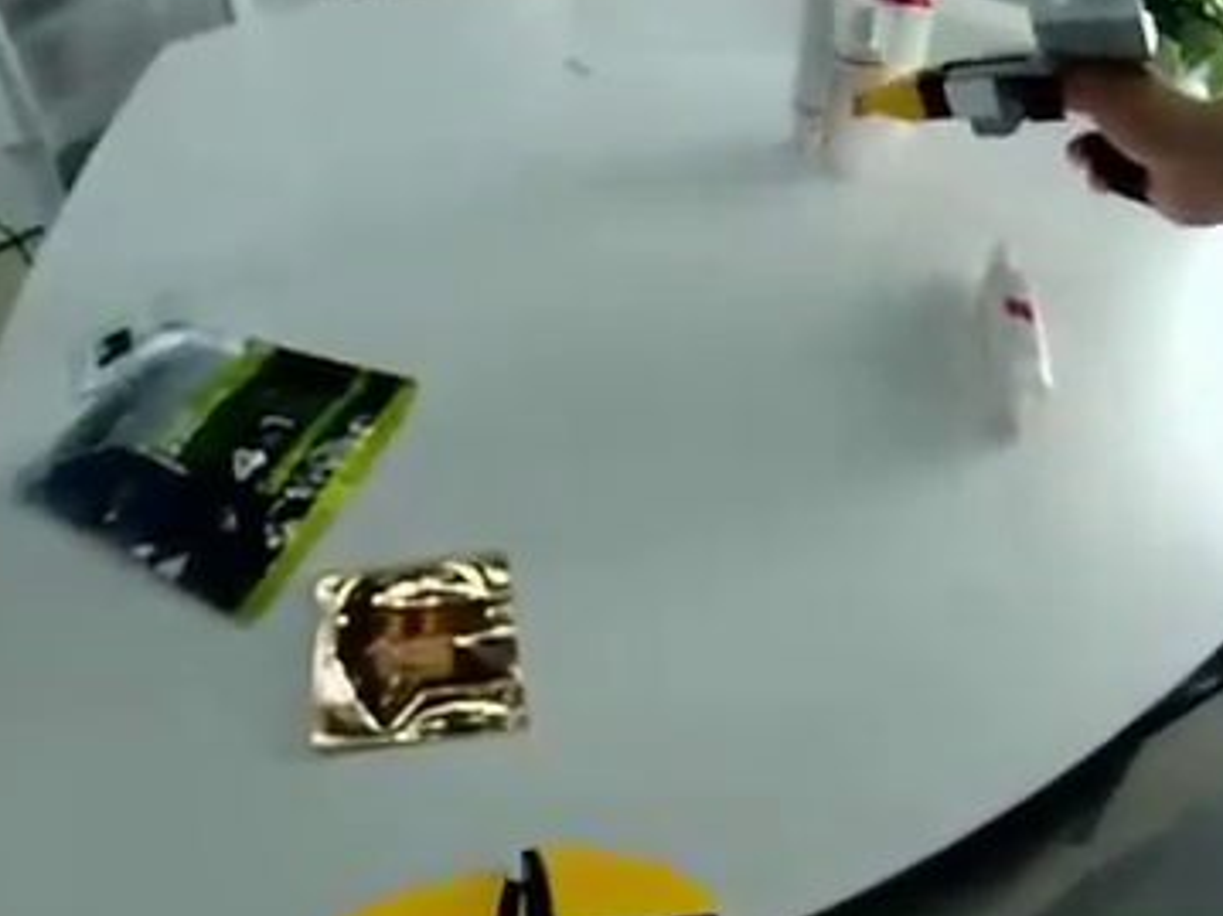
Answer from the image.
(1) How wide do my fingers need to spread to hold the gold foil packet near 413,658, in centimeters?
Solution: Around 6.3 cm
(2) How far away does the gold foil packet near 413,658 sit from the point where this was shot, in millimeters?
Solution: Around 216 mm
